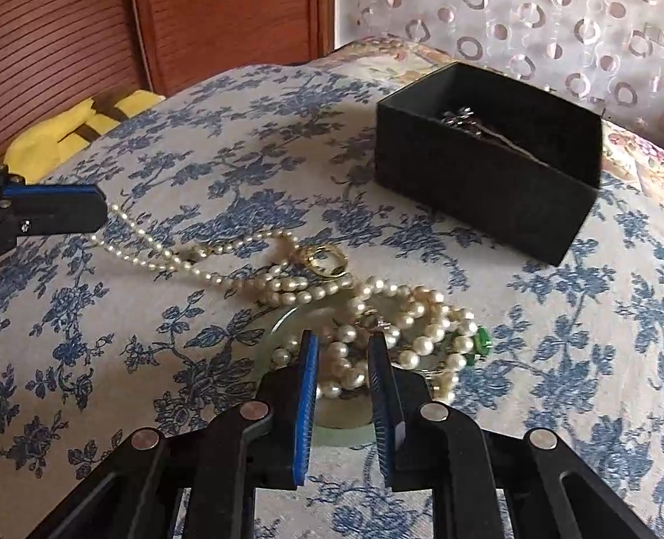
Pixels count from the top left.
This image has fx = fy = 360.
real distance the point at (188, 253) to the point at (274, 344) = 3.1 inches
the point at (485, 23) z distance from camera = 58.0 inches
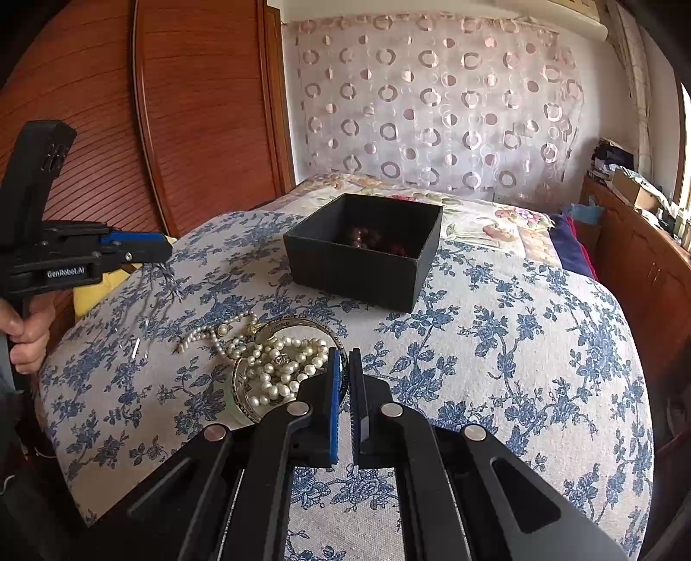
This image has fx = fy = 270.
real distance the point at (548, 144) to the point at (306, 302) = 83.0 inches
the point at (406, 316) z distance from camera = 9.0 inches
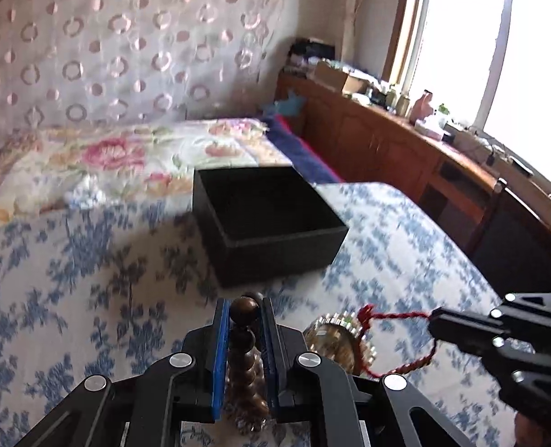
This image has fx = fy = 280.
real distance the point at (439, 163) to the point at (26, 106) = 100.2 inches
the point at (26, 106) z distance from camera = 47.4 inches
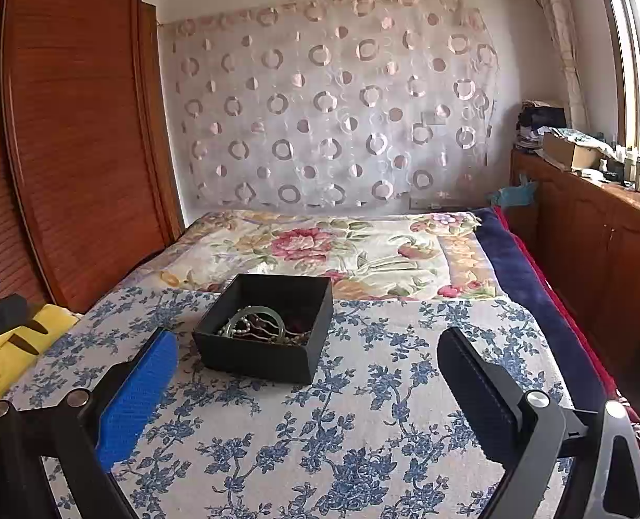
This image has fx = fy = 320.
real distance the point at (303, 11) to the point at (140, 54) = 45.7 inches
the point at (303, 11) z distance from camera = 64.8 inches
